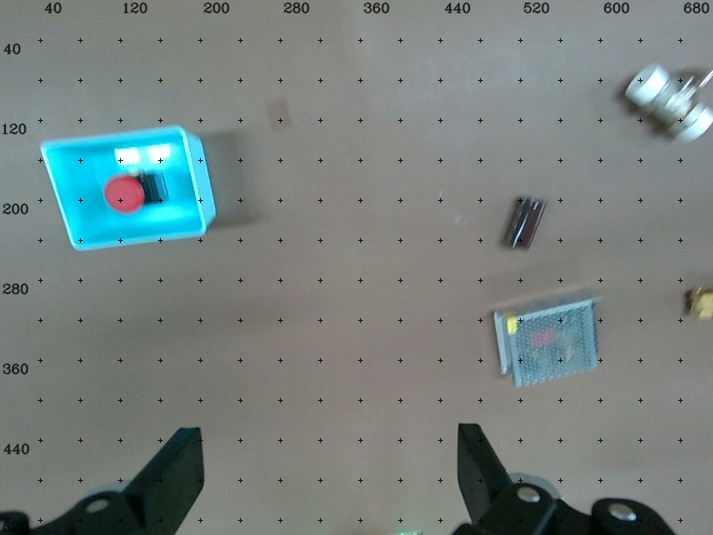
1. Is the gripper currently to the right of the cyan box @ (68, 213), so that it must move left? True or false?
true
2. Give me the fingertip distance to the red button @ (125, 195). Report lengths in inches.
15.0
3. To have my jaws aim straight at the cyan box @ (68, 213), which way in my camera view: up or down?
up
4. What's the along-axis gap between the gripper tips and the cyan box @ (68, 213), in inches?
11.5
